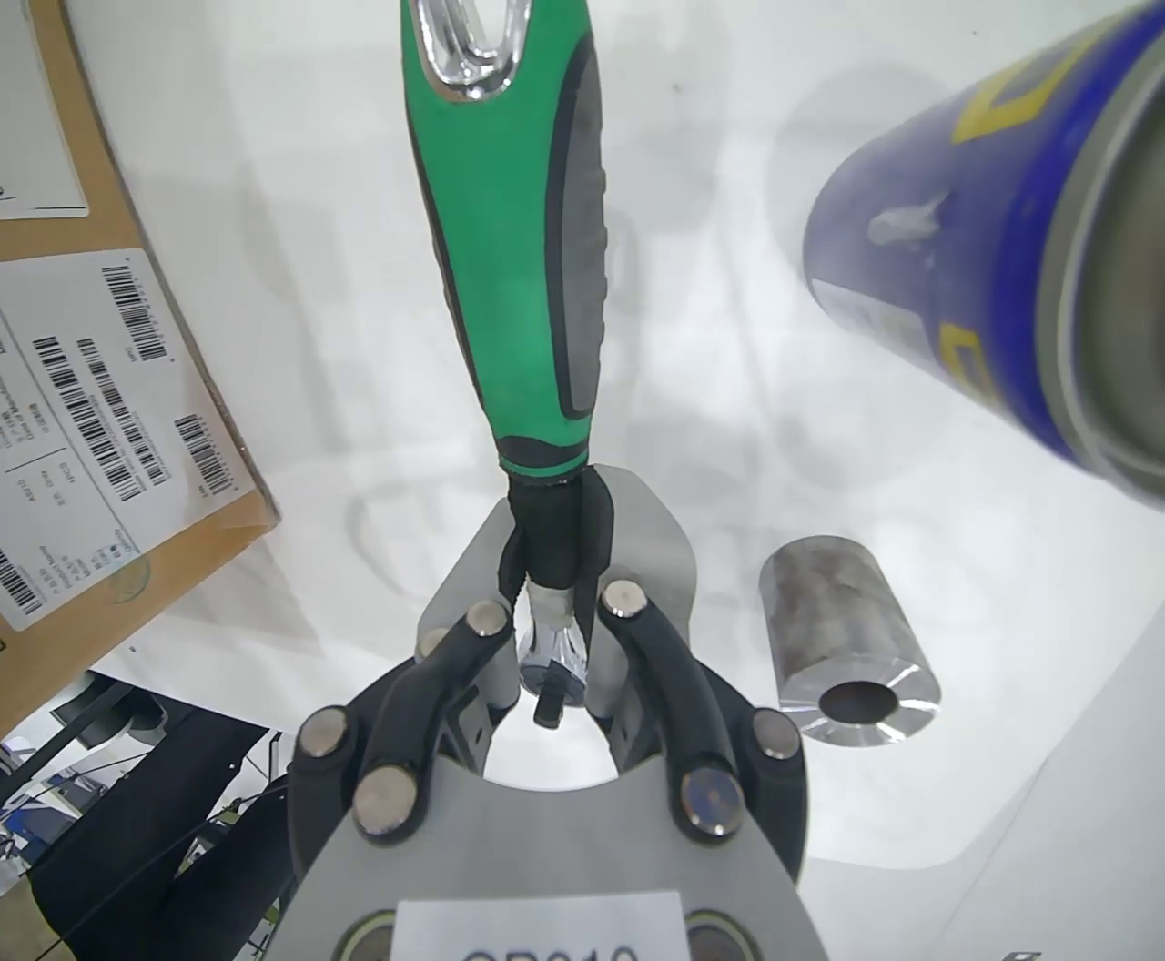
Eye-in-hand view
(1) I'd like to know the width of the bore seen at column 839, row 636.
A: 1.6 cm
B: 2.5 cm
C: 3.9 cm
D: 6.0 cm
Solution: C
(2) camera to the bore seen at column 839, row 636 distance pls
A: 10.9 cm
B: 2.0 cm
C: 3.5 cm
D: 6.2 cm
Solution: A
